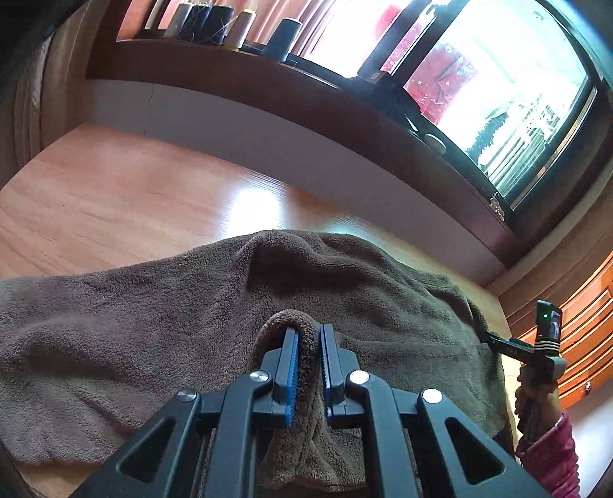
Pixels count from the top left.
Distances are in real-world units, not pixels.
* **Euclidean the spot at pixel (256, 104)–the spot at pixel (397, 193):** 0.396 meters
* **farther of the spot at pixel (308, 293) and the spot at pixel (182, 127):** the spot at pixel (182, 127)
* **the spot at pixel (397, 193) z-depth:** 0.545 meters
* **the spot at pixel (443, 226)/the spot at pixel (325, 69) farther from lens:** the spot at pixel (443, 226)
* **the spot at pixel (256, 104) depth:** 0.414 meters
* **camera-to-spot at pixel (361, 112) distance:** 0.417 meters
